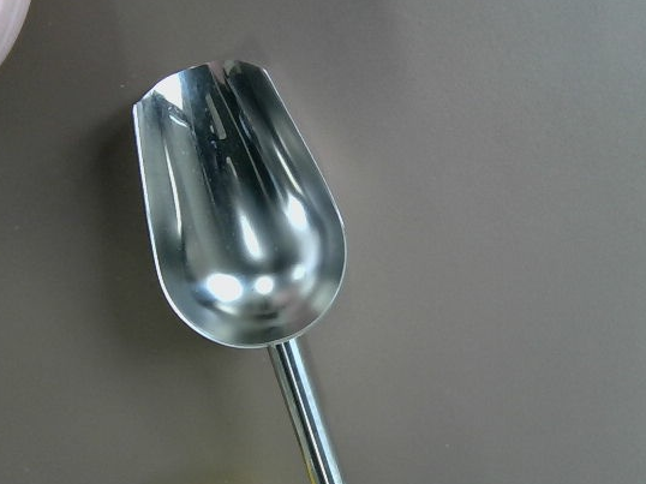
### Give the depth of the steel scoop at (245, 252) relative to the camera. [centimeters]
Roughly 29.8 cm.

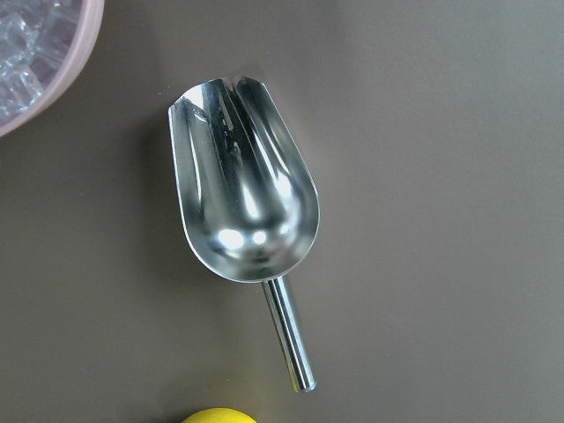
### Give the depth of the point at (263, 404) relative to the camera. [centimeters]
Roughly 38.0 cm.

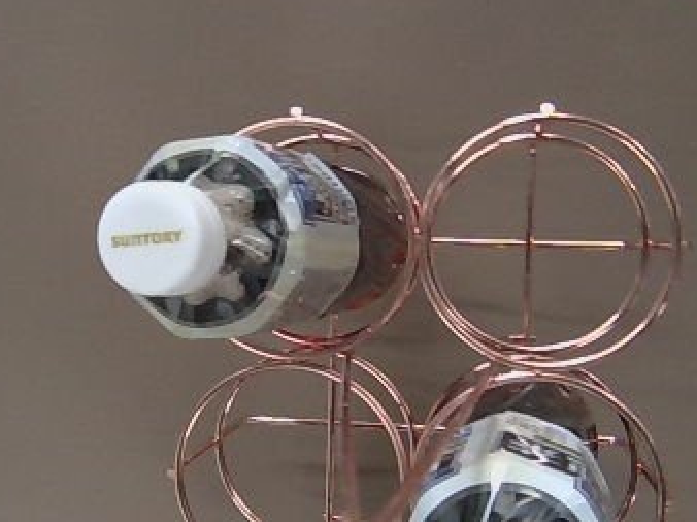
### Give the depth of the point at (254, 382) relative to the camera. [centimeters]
Roughly 48.6 cm.

